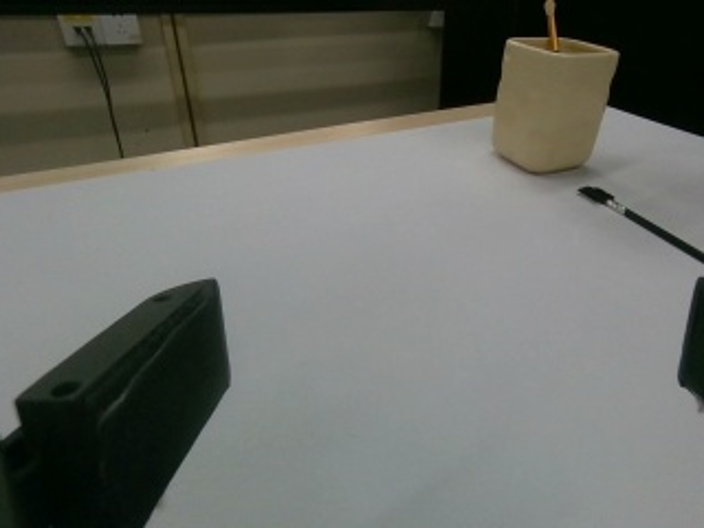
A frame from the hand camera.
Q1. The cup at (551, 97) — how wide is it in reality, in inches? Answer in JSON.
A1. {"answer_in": 3.8}

